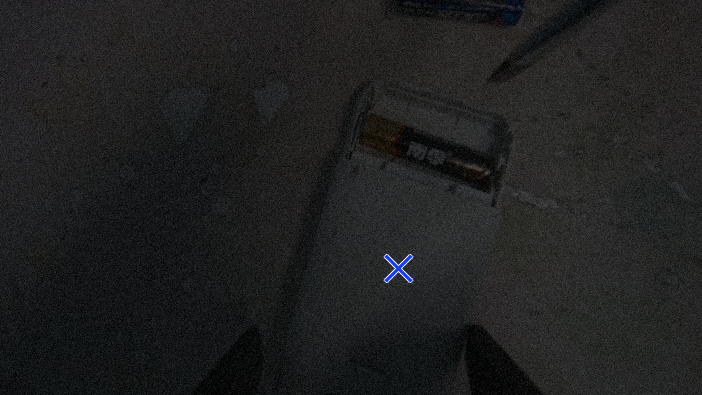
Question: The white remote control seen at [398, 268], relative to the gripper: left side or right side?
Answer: right

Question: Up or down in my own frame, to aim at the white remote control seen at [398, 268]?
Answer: up

